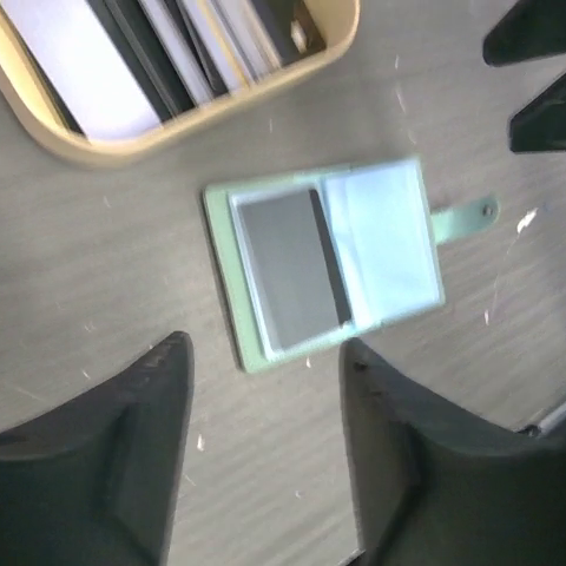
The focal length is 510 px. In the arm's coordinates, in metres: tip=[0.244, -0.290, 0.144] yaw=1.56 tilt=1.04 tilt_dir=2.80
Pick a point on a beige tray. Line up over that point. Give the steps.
Beige tray: at (24, 94)
Spot straight below the gripper: (147, 339)
Gap right in the picture ~ -0.063 m
Gap up in the picture ~ 0.105 m
Picture right, in the arm's axes = (cos(yaw), sin(yaw)) = (cos(1.56), sin(1.56)) = (0.011, 1.000)
Picture up, in the arm's axes = (-sin(yaw), cos(yaw)) = (-1.000, 0.011)
Move = gap right * picture right + gap up * picture up = -0.063 * (0.011, 1.000) + 0.105 * (-1.000, 0.011) = (-0.106, -0.062) m
New position = tip + move = (0.244, -0.290) + (-0.106, -0.062) = (0.138, -0.352) m
Length of the move = sqrt((-0.106)**2 + (-0.062)**2) = 0.123 m
Lined up before moving (within 0.02 m)? 0.123 >= 0.02, so no
